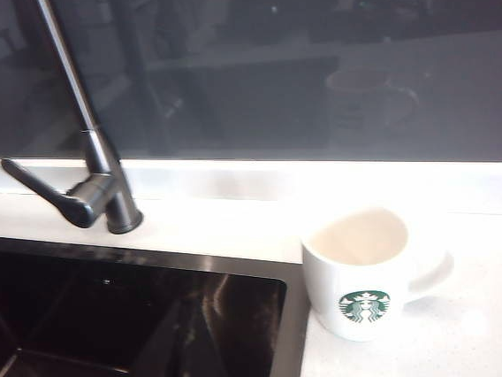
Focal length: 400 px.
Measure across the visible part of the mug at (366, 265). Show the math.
Actual size ≈ 10.5 cm
Edge pixels: (315, 312), (406, 229)
Size in pixels = √((406 - 315)² + (312 - 229)²) = 123 px
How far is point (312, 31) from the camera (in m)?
0.413
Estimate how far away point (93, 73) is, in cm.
50.6
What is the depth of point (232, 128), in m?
0.500
